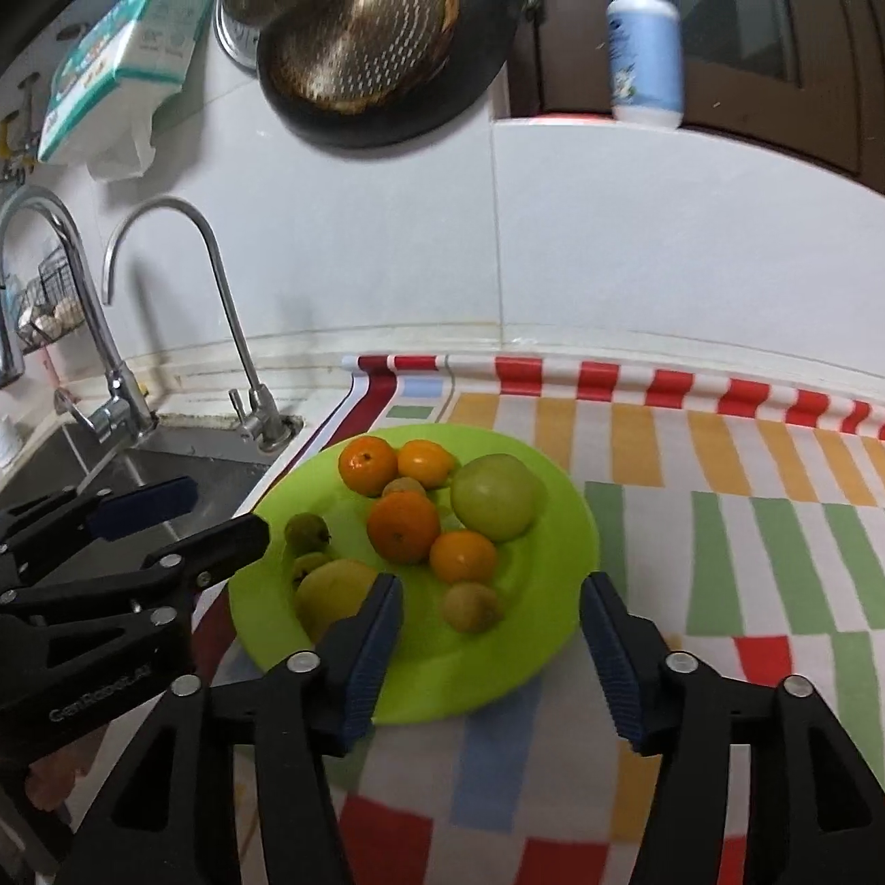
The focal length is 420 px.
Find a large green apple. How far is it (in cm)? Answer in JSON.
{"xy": [494, 495], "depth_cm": 22.5}
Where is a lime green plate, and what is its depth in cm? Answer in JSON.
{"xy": [553, 557], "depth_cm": 22.4}
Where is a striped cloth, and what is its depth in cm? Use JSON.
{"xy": [791, 544], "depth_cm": 22.8}
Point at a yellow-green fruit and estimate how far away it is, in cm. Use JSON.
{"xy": [332, 596], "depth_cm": 17.1}
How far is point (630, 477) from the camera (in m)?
0.289
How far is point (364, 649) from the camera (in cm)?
8.3
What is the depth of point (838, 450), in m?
0.297
